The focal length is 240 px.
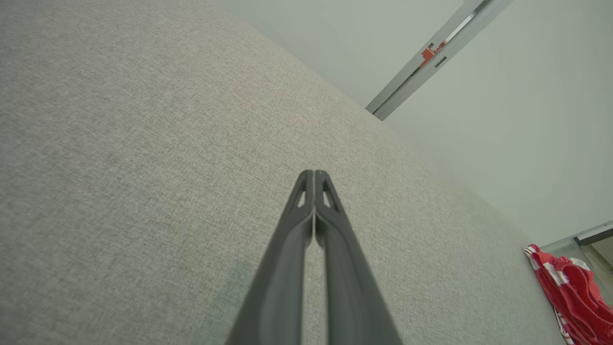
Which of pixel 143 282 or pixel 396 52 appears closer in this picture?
pixel 143 282

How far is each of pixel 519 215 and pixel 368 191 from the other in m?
1.008

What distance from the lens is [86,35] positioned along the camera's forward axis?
0.620ft

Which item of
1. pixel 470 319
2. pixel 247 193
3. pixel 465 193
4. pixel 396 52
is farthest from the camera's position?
pixel 396 52

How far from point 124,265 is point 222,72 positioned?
0.203 metres

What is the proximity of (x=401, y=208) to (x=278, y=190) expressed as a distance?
0.164 metres

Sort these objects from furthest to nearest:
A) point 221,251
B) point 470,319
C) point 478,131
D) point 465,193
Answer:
point 478,131, point 465,193, point 470,319, point 221,251

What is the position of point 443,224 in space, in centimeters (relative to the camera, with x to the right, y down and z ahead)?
(18.5, 8.2, 31.3)

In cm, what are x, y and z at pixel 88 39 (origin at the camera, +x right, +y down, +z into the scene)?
(-18.7, -10.7, 18.7)

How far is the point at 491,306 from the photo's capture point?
10.59 inches

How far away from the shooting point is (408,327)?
0.193 m

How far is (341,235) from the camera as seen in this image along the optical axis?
0.070 meters

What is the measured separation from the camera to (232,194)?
0.572 feet

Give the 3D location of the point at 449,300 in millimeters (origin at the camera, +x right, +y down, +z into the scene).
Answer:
(148, 142, 235)

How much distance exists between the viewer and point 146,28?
0.771ft

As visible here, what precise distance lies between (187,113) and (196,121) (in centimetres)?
1.1

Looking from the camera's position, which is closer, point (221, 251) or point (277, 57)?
point (221, 251)

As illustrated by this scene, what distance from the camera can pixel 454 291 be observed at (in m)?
0.248

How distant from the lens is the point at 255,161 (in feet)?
0.665

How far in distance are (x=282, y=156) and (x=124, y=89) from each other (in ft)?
0.453

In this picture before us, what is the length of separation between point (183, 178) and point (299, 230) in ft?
0.412

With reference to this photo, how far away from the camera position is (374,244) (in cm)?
22.3

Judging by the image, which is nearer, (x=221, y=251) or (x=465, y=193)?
(x=221, y=251)
